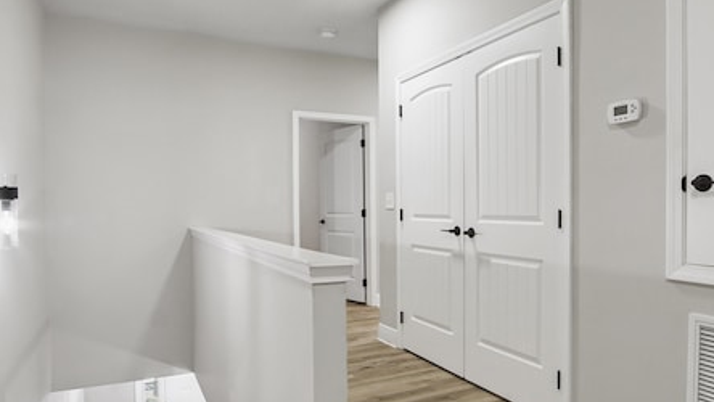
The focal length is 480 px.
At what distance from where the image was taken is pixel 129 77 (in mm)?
4302

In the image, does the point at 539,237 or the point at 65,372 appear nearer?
the point at 539,237

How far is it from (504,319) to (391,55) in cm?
214

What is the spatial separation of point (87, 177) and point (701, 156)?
4.32 meters

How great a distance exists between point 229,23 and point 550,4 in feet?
9.46

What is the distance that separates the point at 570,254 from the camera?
2188mm

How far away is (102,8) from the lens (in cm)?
395

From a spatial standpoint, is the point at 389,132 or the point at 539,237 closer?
the point at 539,237

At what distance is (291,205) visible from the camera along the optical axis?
4.87 meters

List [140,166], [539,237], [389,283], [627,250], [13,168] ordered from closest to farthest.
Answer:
[627,250] → [539,237] → [13,168] → [389,283] → [140,166]

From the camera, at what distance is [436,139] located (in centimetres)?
316

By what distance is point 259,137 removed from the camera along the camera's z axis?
4.76 meters

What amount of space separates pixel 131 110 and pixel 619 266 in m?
4.02

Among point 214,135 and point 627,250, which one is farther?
point 214,135

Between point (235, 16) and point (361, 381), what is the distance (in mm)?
3051

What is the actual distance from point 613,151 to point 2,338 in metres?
3.06

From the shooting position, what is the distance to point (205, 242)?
3.80m

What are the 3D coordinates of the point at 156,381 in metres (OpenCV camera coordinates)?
(-2.78, 2.52, 6.89)

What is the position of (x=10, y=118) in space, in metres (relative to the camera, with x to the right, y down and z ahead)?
(-1.95, -0.47, 2.79)

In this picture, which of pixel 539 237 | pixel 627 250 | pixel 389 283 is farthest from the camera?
pixel 389 283

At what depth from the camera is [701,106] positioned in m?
1.65

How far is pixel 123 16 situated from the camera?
4101 mm

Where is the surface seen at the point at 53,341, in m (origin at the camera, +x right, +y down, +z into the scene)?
(-2.50, 1.16, 4.12)
